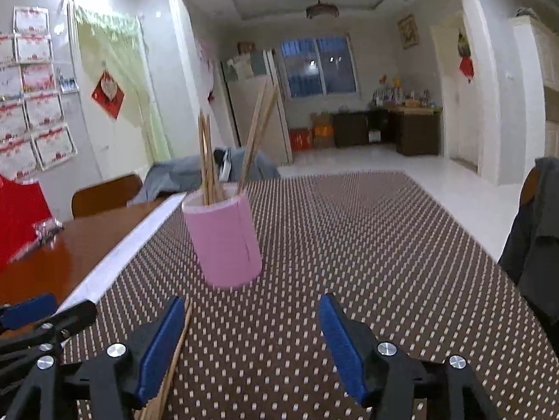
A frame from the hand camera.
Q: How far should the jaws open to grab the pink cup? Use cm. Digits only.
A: 7.6
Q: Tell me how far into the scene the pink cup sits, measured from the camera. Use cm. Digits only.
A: 29.0
